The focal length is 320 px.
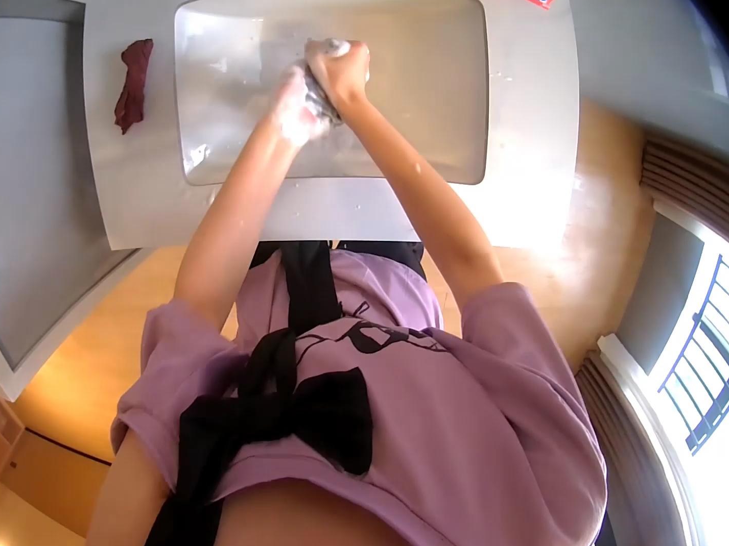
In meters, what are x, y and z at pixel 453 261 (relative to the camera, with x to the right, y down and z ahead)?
(0.091, -0.012, 0.311)

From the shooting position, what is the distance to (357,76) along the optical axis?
30.0 cm

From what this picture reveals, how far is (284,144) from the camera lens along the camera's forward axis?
0.943ft

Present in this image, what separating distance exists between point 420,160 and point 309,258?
0.679 feet

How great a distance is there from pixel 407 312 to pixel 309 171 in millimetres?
248

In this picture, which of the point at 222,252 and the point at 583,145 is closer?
the point at 222,252

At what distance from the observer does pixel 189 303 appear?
26.3cm

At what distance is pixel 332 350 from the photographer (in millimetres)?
254

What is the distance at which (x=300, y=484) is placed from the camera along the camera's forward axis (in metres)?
0.151

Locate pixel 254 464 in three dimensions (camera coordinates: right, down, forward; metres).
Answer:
(-0.063, 0.114, 0.154)

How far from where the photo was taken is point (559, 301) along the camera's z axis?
5.189ft

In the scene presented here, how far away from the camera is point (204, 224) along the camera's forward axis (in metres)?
0.277

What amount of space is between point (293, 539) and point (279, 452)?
0.188ft

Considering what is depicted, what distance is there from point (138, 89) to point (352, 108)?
0.984 feet

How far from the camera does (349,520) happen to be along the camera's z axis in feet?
0.450

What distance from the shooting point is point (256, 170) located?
280 millimetres

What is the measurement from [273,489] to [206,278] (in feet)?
0.659

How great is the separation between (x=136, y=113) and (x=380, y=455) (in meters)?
0.492

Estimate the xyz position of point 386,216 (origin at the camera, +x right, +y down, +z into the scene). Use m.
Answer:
(0.034, -0.085, 0.468)
